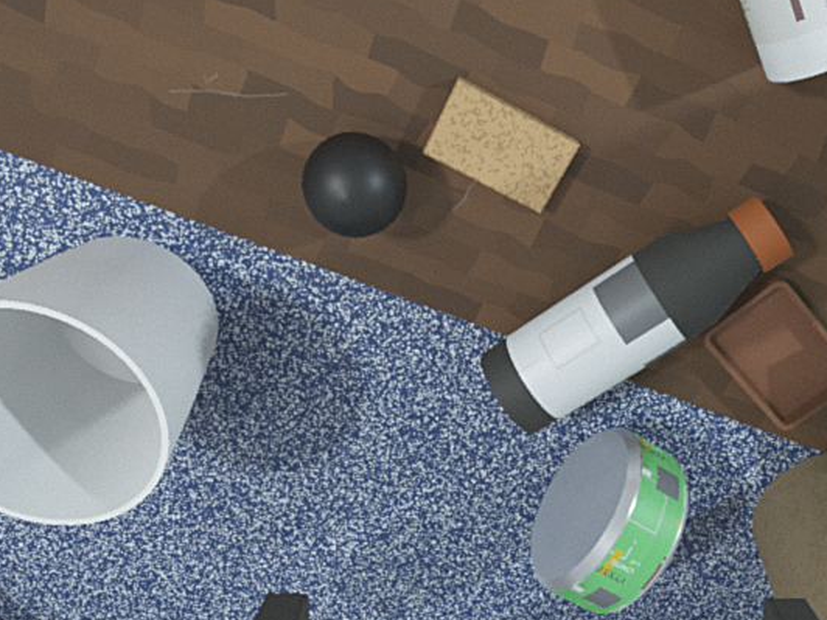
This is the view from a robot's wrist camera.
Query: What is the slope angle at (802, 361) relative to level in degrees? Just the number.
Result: 0
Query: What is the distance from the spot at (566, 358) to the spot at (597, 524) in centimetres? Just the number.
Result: 8
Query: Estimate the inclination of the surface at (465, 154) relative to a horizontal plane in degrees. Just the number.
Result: 0
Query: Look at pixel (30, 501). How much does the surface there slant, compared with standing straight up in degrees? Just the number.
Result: 4
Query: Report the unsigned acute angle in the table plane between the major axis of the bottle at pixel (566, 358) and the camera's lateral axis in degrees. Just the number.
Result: 39
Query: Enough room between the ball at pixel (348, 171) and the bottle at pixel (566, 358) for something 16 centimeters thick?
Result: No
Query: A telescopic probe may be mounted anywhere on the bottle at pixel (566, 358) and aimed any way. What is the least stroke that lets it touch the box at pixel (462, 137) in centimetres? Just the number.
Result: 4
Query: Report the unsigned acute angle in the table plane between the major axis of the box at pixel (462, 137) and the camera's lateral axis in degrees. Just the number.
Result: 25
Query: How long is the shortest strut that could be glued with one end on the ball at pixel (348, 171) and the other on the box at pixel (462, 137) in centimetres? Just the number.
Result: 1
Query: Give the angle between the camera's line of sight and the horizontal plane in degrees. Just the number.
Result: 65
